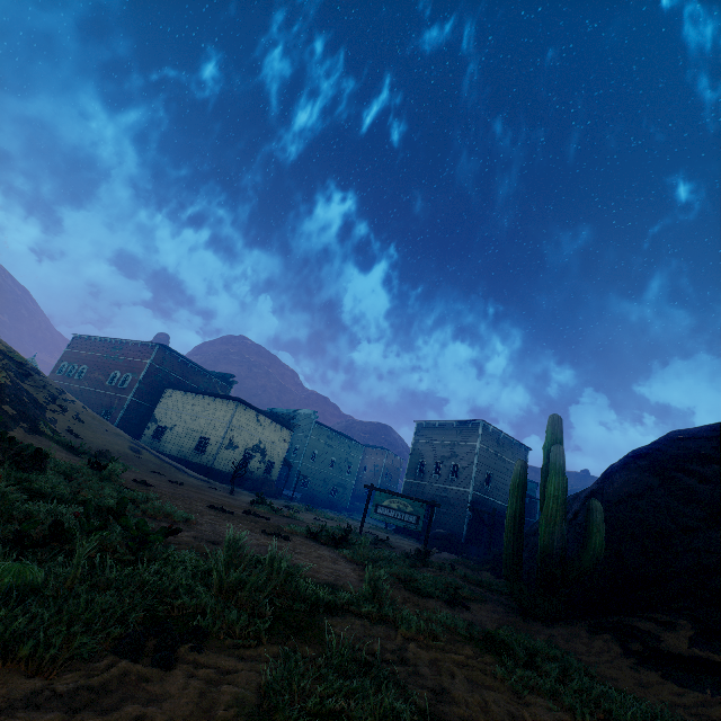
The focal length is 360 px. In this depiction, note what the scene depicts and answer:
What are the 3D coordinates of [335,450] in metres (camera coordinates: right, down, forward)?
(-4.00, 14.15, 56.94)

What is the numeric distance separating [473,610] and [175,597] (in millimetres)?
5607

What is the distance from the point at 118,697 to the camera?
1684mm

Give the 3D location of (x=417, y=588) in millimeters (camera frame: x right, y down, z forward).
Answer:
(1033, 4143, 6547)

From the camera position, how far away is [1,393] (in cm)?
1338

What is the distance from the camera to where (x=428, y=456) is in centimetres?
3512

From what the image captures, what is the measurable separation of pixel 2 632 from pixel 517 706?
3520 millimetres

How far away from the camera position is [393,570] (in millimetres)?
7762

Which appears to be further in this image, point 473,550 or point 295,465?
point 295,465

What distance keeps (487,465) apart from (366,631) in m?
30.9

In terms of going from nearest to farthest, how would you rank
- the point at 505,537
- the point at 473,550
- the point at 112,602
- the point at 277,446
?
the point at 112,602
the point at 505,537
the point at 473,550
the point at 277,446

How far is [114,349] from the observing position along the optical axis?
1598 inches

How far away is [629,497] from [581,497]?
2.04 metres

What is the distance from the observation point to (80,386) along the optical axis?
130 feet

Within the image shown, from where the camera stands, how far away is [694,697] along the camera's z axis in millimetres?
4195

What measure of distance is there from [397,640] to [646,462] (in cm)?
939

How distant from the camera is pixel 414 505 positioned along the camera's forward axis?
15492 mm

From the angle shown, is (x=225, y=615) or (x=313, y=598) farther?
(x=313, y=598)

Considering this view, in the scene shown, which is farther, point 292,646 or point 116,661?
point 292,646

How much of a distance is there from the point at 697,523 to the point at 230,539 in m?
9.12

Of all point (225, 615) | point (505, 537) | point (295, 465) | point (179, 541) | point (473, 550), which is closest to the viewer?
point (225, 615)

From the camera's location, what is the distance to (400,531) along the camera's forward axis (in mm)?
33875

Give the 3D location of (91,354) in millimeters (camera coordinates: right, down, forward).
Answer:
(-31117, -718, 41750)
